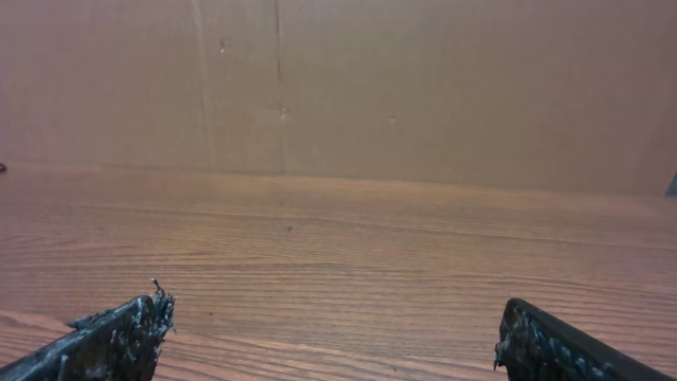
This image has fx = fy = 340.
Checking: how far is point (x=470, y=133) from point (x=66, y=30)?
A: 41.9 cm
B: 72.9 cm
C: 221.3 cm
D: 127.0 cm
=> B: 72.9 cm
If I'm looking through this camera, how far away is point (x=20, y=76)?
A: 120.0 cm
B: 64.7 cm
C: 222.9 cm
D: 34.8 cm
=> B: 64.7 cm
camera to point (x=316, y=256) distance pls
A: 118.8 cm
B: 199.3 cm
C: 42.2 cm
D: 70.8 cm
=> C: 42.2 cm
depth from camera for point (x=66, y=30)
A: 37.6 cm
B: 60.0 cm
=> B: 60.0 cm
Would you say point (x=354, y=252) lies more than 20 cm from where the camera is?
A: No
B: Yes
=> B: Yes
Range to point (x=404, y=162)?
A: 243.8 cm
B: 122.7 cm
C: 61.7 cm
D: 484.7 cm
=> C: 61.7 cm
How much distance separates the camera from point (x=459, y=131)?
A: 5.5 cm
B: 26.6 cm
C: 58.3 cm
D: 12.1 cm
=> C: 58.3 cm
